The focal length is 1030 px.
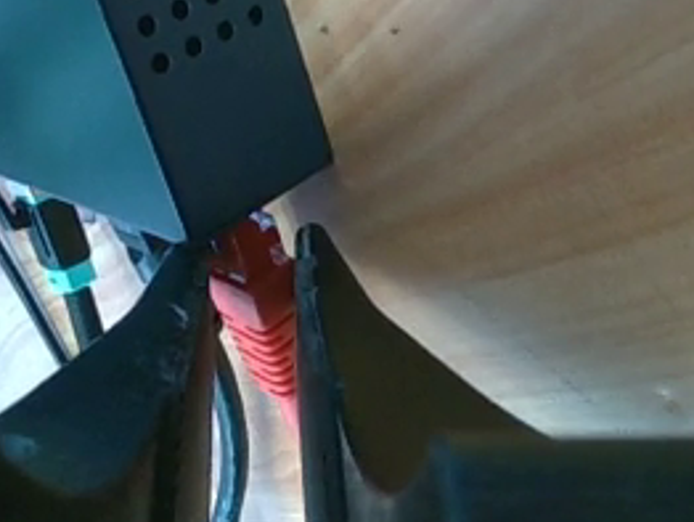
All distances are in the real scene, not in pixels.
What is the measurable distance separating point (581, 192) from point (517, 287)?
20 millimetres

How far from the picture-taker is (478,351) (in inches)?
5.50

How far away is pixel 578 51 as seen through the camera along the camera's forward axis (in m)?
0.10

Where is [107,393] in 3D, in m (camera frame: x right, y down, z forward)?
(-0.020, 0.011, 0.086)

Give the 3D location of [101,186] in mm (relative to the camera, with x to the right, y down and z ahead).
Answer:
(-35, -11, 145)

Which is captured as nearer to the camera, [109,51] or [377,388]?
[377,388]

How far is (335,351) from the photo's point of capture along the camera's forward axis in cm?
9.8

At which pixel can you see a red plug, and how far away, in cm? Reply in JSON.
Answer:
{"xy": [260, 290], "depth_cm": 14.5}

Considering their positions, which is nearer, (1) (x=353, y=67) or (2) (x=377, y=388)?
(2) (x=377, y=388)

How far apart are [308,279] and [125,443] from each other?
4.8cm

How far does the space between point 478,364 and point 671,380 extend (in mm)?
32

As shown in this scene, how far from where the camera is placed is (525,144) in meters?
0.11

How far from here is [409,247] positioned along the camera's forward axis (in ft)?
0.46

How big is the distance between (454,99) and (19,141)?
0.08m

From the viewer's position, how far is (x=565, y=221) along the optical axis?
0.11 meters

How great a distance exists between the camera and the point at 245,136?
0.434 ft

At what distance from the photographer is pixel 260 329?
148 millimetres
